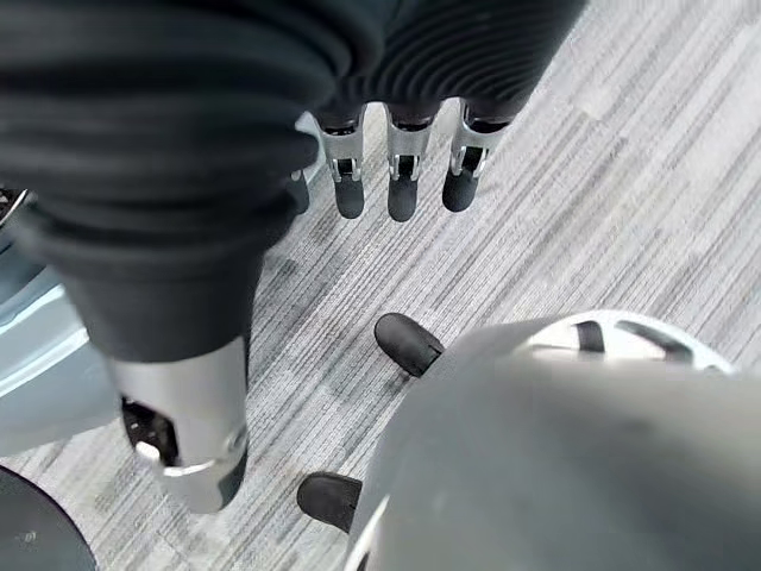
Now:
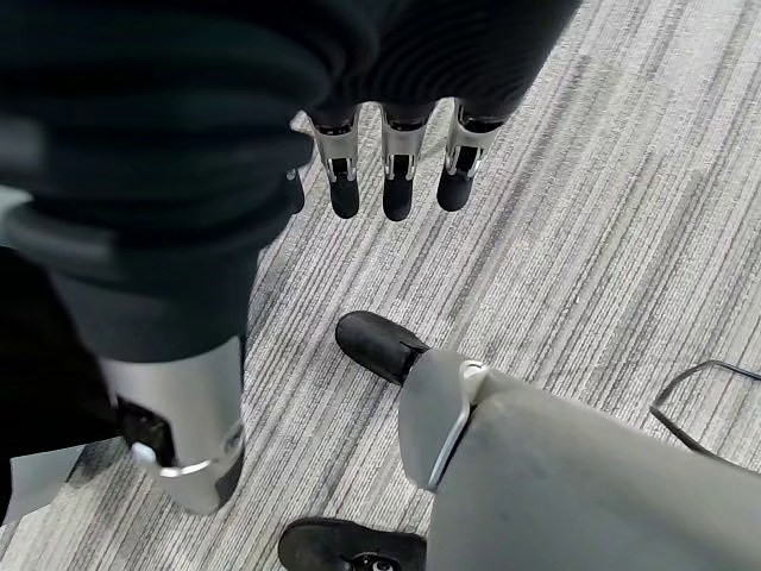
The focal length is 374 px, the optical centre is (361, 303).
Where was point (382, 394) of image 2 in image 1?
[403, 384]
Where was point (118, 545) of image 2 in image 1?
hidden
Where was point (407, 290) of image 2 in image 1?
[440, 303]
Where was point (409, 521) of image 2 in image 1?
hidden
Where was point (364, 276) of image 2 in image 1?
[407, 284]
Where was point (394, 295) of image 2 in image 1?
[428, 305]
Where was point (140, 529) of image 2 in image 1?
hidden
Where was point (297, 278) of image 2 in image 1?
[350, 275]
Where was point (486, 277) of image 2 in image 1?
[507, 305]
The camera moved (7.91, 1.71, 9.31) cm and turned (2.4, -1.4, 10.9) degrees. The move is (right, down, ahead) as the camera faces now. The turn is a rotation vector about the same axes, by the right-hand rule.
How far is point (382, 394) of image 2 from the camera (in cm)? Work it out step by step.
Match in image 1: (403, 384)
Lens distortion: small
Corrected for the turn = (403, 384) rotated by (-2.4, 1.4, -10.9) degrees = (429, 390)
Shift in x = 429 - 382 = 47 px
Pixels from centre = 429 - 361 = 68 px
Depth = (focal length * move right - pixels from centre * move ahead) / shift = (374 * 7.91 - 68 * 9.31) / 47 = (2958.34 - 633.08) / 47 = 2325.26 / 47 = 49.5 cm
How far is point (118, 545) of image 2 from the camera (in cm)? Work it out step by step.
Match in image 1: hidden, so can't triangulate
Estimated depth: about 50.5 cm
